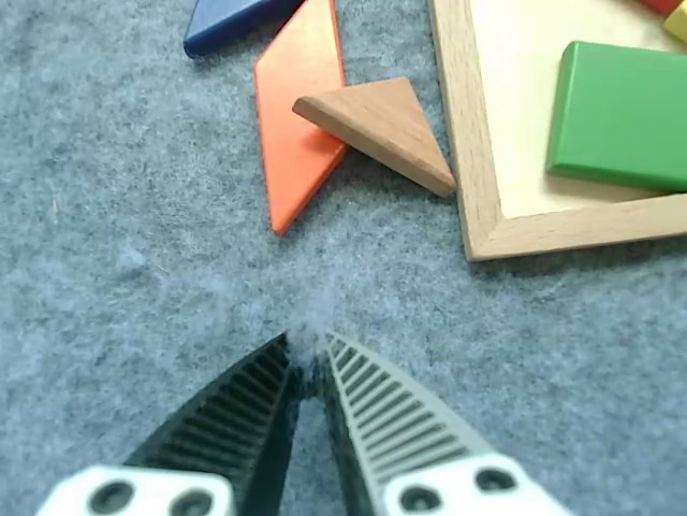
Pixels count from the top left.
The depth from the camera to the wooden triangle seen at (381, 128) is 12.2 cm.
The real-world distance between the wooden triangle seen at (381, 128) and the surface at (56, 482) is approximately 13.1 cm.
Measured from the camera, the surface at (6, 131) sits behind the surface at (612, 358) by 2.2 cm.
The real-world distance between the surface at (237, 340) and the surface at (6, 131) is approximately 9.7 cm.
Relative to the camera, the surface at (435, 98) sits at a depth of 13.8 cm.
